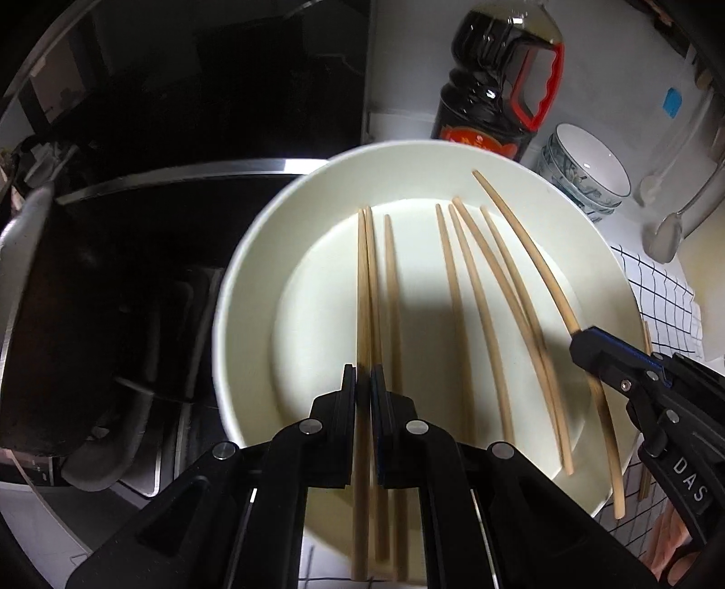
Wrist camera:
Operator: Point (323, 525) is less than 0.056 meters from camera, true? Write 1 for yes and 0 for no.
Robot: 0
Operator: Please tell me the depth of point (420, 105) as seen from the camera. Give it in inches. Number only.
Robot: 10.5
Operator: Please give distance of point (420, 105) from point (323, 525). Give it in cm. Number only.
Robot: 38.7
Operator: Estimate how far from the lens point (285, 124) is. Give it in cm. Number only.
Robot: 22.7
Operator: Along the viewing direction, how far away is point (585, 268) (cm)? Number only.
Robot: 18.4
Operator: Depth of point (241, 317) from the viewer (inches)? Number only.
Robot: 5.3
